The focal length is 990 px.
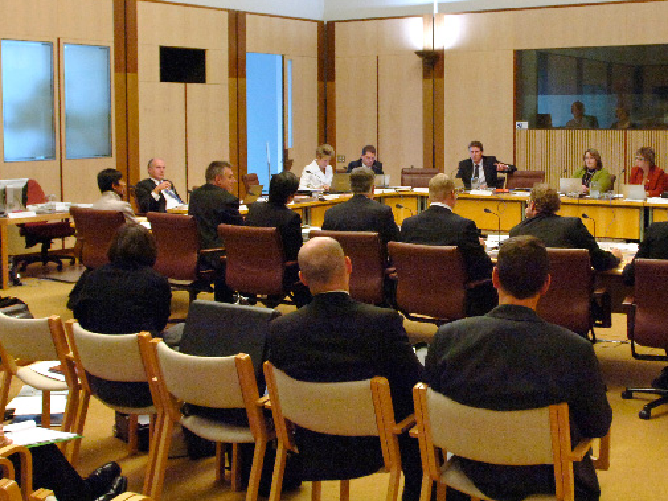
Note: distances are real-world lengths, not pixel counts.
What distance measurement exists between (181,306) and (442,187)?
124 inches

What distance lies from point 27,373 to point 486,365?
98.8 inches

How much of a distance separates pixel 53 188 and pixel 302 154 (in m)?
4.23

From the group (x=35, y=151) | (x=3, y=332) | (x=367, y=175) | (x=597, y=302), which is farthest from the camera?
(x=35, y=151)

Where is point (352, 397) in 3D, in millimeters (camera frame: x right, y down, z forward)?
(64, 501, 3408)

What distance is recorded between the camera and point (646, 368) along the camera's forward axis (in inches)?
253

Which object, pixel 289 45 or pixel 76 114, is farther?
pixel 289 45

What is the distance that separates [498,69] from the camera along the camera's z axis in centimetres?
1353

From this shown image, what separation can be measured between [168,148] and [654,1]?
6.41 metres

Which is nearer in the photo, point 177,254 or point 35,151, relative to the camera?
point 177,254

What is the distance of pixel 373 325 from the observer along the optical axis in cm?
359

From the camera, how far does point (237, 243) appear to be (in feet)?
23.6

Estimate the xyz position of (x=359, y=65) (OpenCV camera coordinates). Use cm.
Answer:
(38, -277, 1484)

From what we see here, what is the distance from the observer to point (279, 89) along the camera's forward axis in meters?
14.5

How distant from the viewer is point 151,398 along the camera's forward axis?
14.2ft

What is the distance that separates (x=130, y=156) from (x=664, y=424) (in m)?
8.59

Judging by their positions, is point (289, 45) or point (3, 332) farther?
point (289, 45)

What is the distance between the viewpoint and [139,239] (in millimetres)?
4693

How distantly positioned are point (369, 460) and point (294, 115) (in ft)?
37.2

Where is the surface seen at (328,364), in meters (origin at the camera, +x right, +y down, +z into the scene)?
(-0.02, 0.41, 3.57)

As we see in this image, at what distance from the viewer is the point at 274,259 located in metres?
7.07

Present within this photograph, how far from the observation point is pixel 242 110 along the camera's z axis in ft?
45.4

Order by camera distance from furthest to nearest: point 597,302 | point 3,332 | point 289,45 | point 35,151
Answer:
point 289,45, point 35,151, point 597,302, point 3,332
